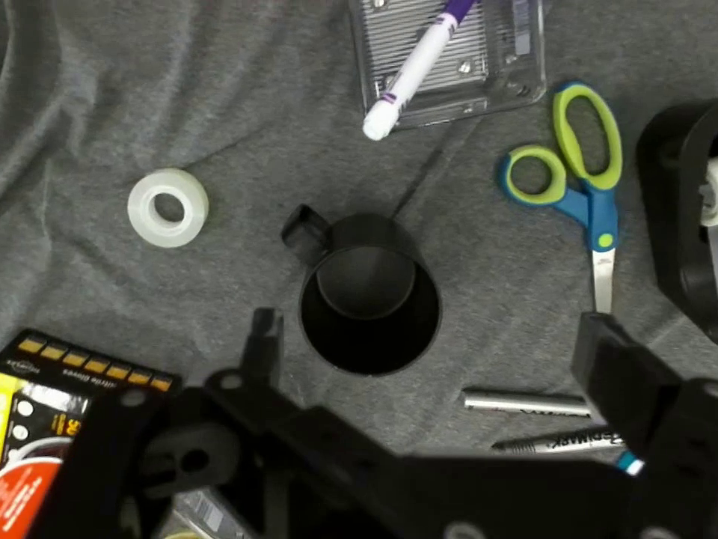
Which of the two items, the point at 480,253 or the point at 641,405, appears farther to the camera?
the point at 480,253

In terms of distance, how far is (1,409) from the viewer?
381 millimetres

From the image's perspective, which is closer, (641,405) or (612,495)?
(612,495)

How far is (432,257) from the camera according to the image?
1.393 feet

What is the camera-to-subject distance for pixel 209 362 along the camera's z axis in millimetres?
437

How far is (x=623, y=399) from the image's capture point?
13.9cm

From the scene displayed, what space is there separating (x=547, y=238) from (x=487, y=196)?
0.193ft

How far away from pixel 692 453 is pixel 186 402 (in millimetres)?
93

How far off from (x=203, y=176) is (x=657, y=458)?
35.9cm

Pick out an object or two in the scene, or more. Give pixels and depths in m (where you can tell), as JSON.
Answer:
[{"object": "tape dispenser", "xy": [698, 224], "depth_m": 0.378}, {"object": "purple cap", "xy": [459, 8]}, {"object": "clear plastic holder", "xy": [452, 111]}, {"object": "white tape roll", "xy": [167, 209], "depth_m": 0.397}]

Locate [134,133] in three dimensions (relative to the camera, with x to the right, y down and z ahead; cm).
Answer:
(-15.9, -9.6, 38.2)

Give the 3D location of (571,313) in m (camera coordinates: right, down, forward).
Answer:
(0.169, 0.035, 0.446)

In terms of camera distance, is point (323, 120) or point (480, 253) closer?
point (323, 120)

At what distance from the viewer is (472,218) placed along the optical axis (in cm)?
41.7

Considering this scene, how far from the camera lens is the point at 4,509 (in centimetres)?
36.9

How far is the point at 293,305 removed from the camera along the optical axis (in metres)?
0.431

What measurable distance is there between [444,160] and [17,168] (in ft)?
0.993

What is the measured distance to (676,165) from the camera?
1.179 feet
